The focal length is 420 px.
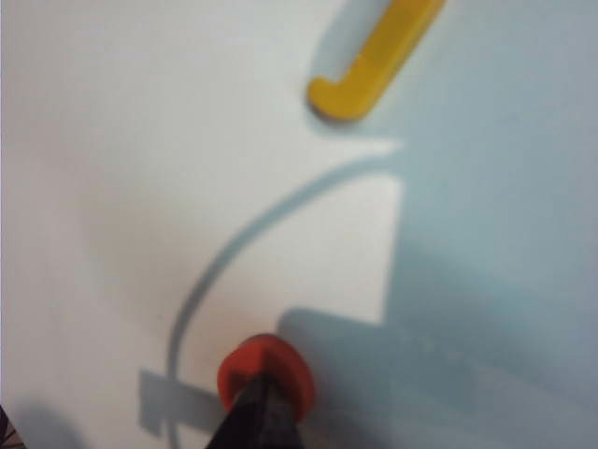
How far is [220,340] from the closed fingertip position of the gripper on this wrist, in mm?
15

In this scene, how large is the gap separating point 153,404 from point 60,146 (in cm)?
7.2

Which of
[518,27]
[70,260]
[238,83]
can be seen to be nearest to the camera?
[518,27]

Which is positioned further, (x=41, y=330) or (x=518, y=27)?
(x=41, y=330)

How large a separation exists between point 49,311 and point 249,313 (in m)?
0.069

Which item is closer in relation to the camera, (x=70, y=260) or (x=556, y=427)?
(x=556, y=427)

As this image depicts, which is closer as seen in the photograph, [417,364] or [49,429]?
[417,364]

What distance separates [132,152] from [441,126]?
71 millimetres

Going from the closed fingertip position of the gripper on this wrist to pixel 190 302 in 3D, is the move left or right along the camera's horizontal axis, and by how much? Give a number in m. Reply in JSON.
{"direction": "left", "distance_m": 0.019}

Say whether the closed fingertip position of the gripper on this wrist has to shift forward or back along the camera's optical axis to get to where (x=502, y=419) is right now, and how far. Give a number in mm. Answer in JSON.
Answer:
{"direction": "back", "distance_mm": 18}

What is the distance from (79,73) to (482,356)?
111mm

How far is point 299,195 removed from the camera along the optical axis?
0.087m

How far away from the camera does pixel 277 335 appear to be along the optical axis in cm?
9.4

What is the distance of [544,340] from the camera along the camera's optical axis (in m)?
0.073

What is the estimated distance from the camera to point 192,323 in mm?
103

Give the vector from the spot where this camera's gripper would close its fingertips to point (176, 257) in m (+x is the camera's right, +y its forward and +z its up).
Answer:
(-0.022, 0.007, 0.029)

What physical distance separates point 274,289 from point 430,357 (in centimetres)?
3.4

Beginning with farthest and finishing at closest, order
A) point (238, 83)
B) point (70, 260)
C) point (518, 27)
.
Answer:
point (70, 260), point (238, 83), point (518, 27)

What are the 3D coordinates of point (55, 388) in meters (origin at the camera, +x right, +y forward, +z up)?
(-0.076, 0.130, -0.050)

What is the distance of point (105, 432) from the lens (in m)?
0.123

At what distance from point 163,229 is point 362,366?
0.056 meters

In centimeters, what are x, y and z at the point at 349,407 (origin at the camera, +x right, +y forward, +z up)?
(1.0, 9.0, -3.9)

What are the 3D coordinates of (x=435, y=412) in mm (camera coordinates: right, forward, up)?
(25, 82, -37)

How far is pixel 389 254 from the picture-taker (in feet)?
0.266

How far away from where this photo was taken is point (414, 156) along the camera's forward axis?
3.02 inches

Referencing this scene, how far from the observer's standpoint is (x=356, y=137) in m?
0.080

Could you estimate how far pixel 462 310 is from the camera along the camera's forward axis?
0.254 ft
